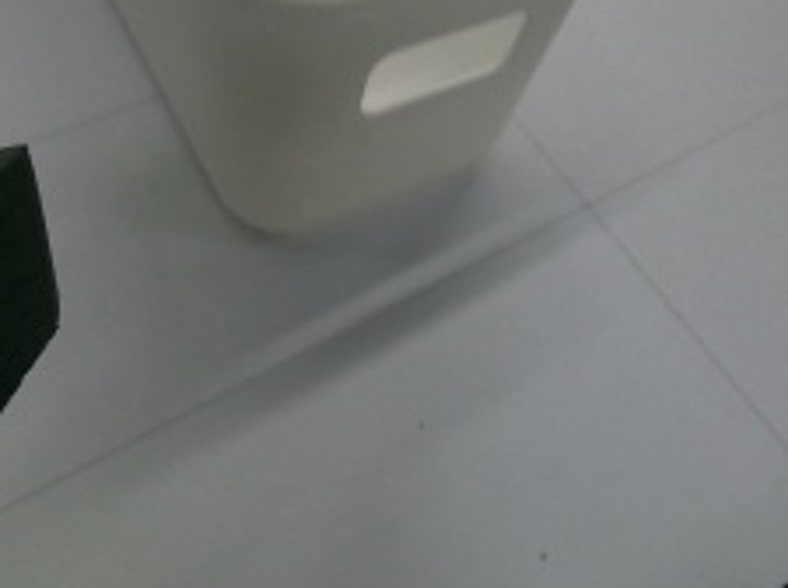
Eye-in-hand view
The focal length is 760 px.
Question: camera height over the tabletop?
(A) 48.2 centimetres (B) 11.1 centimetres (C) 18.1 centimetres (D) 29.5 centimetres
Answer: C

